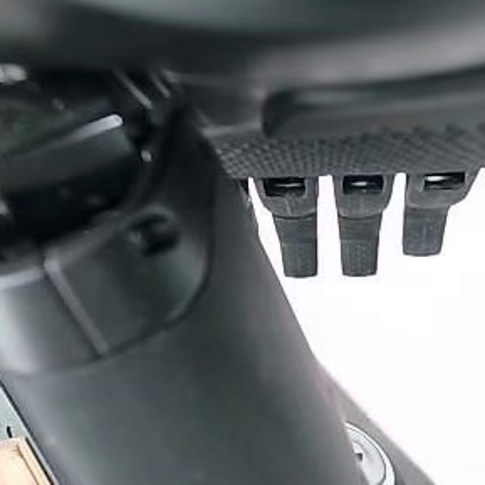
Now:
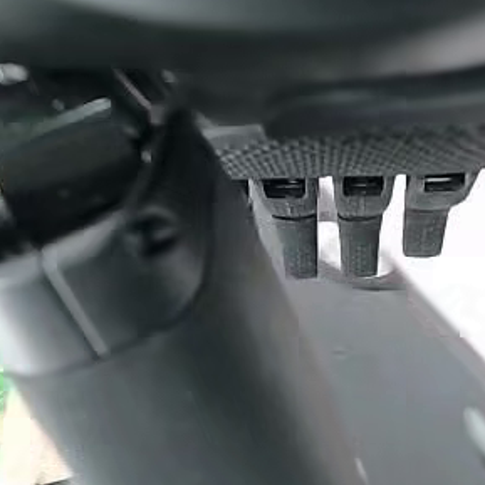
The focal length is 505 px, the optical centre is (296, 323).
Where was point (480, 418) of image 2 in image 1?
hidden
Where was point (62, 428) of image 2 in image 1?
on the gripper
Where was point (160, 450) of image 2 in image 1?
on the gripper
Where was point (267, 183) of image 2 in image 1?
on the gripper
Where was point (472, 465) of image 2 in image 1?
hidden
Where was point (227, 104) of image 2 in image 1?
on the gripper
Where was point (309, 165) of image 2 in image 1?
on the gripper
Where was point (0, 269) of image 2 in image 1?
on the gripper
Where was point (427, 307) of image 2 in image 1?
hidden
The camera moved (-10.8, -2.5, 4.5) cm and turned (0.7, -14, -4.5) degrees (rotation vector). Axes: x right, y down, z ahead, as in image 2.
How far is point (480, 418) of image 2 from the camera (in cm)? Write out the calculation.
Same point in image 1: hidden, so can't triangulate
Depth ~ 65.6 cm
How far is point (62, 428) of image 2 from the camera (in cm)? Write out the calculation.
Same point in image 1: it moves with the camera, so can't triangulate
Depth ~ 6.4 cm
